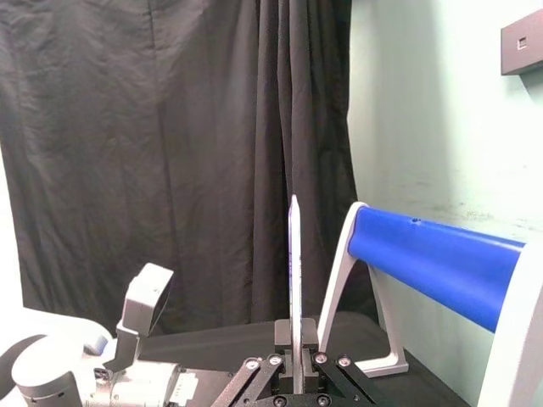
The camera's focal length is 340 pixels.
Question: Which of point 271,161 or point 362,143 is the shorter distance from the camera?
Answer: point 271,161

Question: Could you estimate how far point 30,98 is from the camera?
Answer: 126.9 centimeters

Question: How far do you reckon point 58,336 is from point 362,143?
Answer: 112.8 centimeters

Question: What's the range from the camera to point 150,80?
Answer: 118.1 centimeters

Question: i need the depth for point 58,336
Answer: 34.1 centimeters

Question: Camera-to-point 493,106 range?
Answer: 67.9 centimeters

